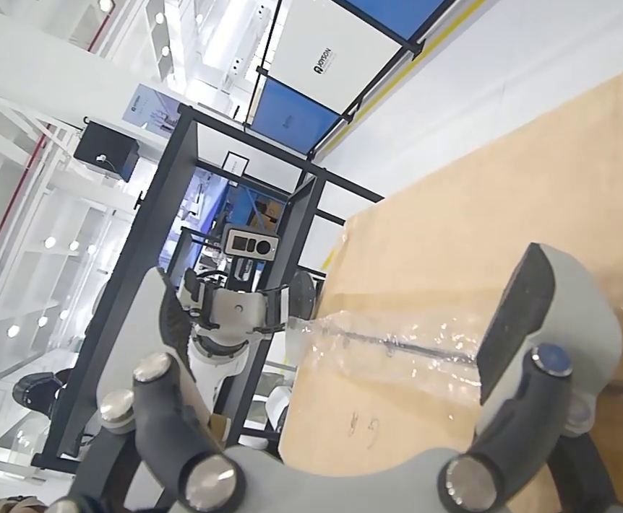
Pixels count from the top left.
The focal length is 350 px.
**Question:** For the log: distance between pixel (395, 392) and the white panel at (332, 59) in centimeters? Number only.
**Answer:** 274

**Question:** For the log: distance between pixel (382, 86) and pixel (368, 244) in centimeters? Number only.
**Answer:** 276

**Question:** For the log: distance between pixel (63, 108) and pixel (125, 294) in centimeters? Number only.
**Answer:** 334

**Question:** For the log: distance between pixel (39, 175) and pixel (376, 429) in centimeters? Number only.
**Answer:** 540

